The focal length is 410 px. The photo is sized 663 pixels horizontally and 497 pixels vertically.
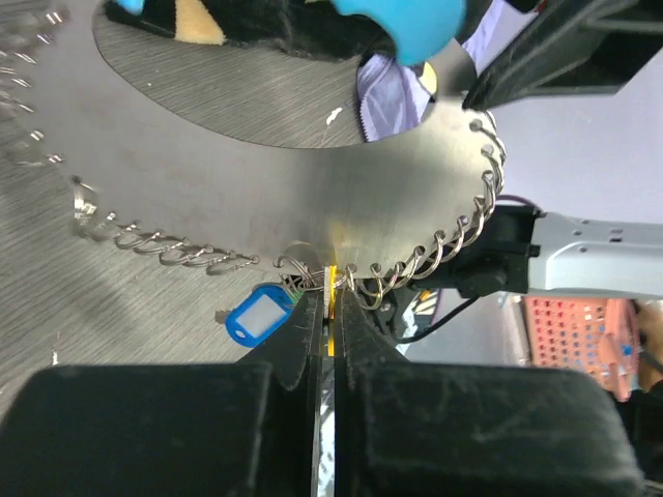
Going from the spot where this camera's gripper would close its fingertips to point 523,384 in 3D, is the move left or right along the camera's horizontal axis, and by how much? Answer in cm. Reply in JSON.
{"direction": "right", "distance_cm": 1.8}

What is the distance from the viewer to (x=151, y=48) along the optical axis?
26.1 centimetres

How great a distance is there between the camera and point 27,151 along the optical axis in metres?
0.21

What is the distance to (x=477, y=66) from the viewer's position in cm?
60.7

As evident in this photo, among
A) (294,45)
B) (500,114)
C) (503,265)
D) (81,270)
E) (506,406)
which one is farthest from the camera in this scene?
(500,114)

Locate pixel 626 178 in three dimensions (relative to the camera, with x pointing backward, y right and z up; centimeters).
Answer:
(-60.1, 44.1, 10.7)

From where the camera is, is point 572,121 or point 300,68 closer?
point 300,68

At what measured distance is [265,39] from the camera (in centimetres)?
32.1

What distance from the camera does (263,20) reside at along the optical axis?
0.32m

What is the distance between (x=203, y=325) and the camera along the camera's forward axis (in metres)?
0.28

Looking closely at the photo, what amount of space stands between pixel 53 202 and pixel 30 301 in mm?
53

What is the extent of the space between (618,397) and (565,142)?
542 millimetres

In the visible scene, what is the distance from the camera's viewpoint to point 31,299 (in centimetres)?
20.6

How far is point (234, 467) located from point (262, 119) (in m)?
0.33

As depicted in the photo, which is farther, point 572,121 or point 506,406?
point 572,121

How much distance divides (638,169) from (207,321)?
0.64m

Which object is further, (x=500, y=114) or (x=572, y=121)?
(x=500, y=114)

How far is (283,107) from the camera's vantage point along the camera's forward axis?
350mm

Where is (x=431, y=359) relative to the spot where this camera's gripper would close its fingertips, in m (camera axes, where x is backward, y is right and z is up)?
(-0.393, 0.136, -0.130)

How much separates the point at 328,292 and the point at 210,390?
3.99 inches

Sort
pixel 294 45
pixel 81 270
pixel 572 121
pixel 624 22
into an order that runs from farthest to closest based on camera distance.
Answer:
pixel 572 121 > pixel 294 45 > pixel 81 270 > pixel 624 22

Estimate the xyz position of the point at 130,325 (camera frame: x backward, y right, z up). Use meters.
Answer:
(-0.243, -0.121, -0.046)

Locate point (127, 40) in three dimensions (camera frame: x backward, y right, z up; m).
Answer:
(-0.249, -0.126, 0.130)

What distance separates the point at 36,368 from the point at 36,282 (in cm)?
4.4

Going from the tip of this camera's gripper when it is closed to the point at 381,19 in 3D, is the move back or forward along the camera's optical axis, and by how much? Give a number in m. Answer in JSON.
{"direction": "back", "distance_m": 0.019}

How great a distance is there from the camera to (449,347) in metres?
0.59

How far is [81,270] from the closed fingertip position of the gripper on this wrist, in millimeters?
156
